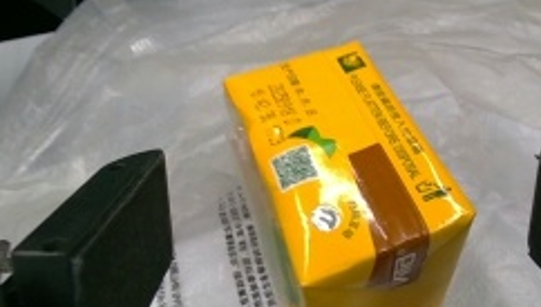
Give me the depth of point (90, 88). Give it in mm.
roughly 209 mm
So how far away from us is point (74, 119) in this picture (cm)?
roughly 20.8 cm
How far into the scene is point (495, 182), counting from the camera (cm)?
roughly 20.6 cm
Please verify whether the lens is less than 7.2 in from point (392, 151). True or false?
true
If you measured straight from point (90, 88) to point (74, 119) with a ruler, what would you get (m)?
roughly 0.014 m
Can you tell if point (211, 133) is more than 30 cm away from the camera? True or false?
false
